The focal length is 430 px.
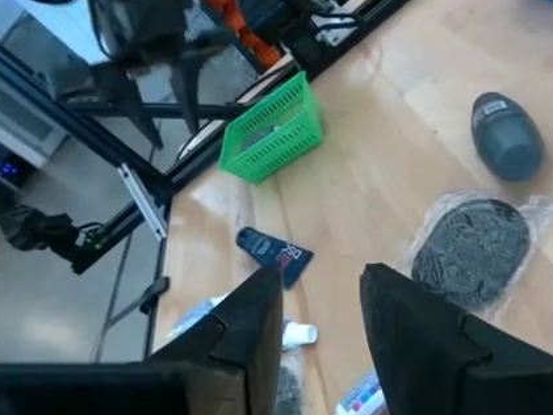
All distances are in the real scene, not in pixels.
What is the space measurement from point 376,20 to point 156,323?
0.554m

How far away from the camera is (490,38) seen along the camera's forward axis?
1.507ft

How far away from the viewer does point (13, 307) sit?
12.826 feet

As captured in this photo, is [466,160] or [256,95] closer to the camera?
[466,160]

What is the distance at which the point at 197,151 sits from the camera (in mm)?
801

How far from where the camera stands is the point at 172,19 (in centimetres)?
37.7

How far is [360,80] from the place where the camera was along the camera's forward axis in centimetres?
59.7

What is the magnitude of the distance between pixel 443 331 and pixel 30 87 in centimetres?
73.0

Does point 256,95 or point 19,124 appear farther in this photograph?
point 19,124

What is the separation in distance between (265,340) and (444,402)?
0.096 feet

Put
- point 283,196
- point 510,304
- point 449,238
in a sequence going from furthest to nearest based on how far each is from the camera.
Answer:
1. point 283,196
2. point 449,238
3. point 510,304

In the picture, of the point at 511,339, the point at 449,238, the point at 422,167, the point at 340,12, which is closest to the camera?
the point at 511,339

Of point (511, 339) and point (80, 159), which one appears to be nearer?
point (511, 339)

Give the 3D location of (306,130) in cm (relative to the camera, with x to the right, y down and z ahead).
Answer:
(3.9, -9.8, 54.7)

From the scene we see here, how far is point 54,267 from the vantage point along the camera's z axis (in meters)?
3.905

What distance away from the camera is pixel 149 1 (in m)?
0.356

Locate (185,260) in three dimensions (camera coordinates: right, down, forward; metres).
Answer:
(-0.132, 0.078, 0.622)

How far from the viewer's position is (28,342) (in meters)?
3.226

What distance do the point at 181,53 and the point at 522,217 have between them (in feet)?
1.080

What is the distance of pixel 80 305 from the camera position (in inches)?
119.34

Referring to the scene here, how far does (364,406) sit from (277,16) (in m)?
0.545

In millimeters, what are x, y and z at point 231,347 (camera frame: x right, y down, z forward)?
(-7, 21, 63)

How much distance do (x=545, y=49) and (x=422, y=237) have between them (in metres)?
0.219
